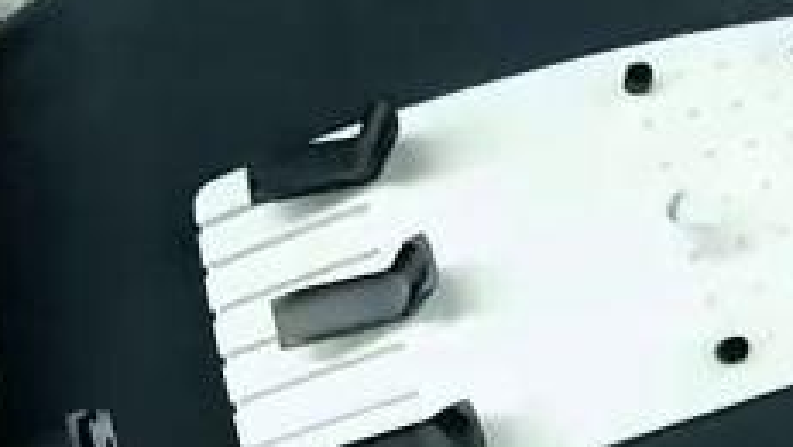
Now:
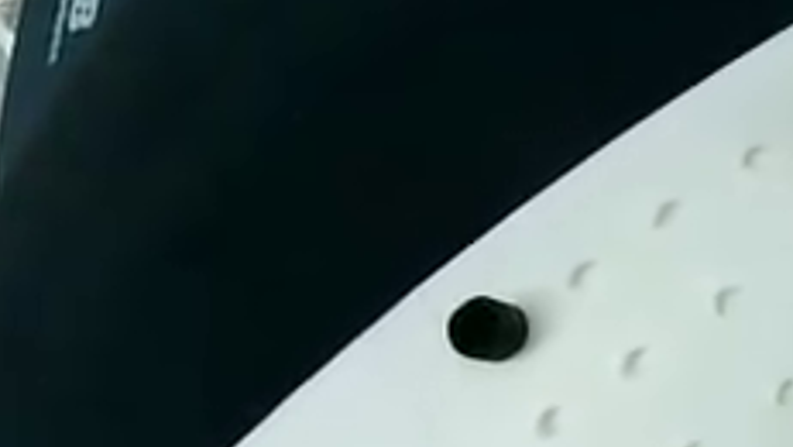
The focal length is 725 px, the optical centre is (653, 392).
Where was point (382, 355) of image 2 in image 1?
[571, 75]
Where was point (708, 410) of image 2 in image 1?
[719, 140]
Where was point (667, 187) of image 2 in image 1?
[723, 56]
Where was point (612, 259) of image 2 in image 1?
[694, 73]
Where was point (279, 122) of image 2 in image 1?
out of view
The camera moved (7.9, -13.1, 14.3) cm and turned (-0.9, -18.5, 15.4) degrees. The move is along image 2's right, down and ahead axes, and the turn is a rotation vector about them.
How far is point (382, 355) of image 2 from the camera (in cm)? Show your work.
Match in image 1: (571, 75)
Lens distortion: too large to triangulate
Depth: about 14.5 cm
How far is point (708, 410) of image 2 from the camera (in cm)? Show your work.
Match in image 1: (719, 140)
Lens distortion: too large to triangulate
Depth: about 13.0 cm
